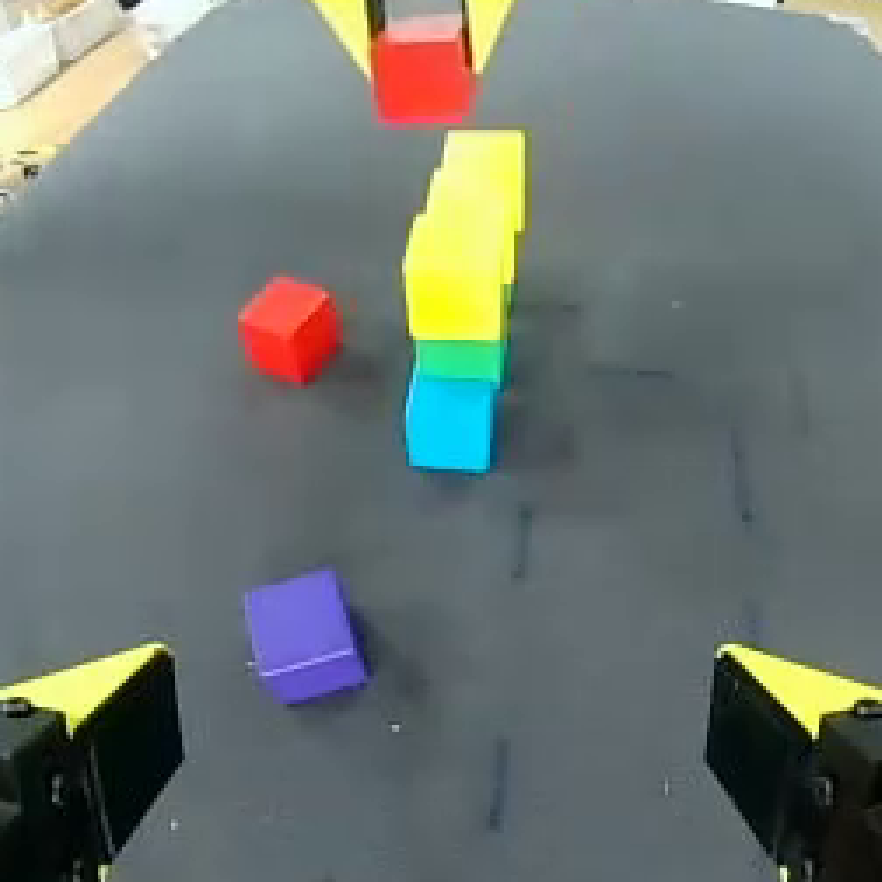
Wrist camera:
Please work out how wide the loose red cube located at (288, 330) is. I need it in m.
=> 0.04 m
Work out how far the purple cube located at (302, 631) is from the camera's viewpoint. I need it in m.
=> 0.21 m
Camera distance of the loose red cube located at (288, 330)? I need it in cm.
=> 30 cm
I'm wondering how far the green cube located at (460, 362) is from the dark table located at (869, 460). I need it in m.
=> 0.17 m
